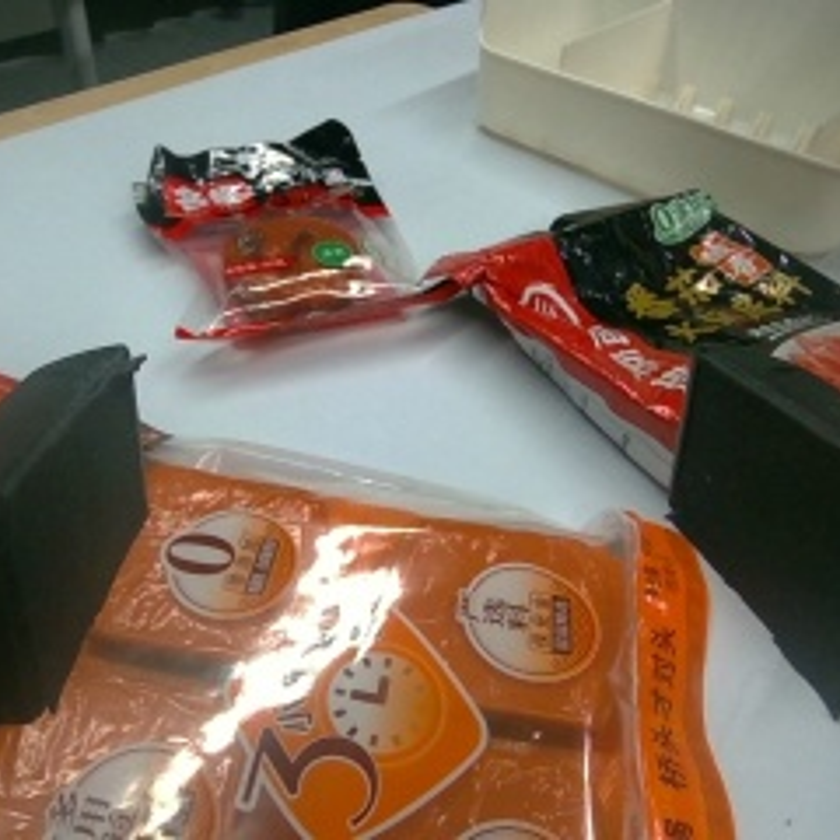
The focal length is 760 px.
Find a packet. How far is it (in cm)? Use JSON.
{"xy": [267, 211], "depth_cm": 34.9}
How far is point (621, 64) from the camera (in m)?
0.454
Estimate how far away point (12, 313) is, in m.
0.309
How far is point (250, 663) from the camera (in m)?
0.183
